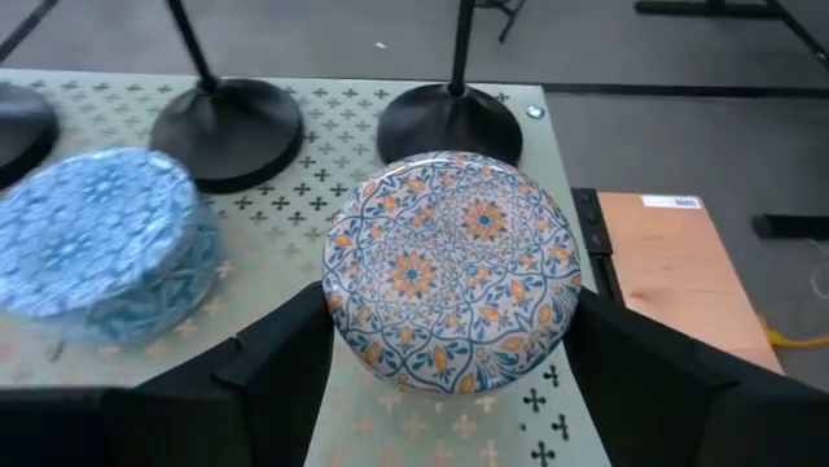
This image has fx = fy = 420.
the patterned round candle at (454, 276) grasp width - 6.2 cm
